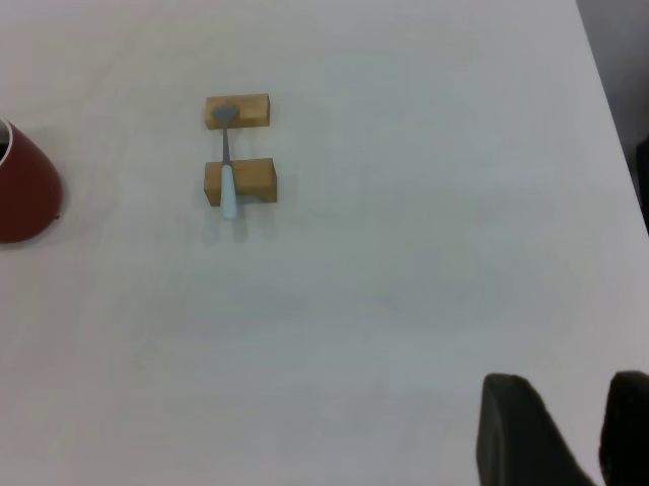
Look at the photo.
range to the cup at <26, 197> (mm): 532
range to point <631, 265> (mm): 510
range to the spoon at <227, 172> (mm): 545
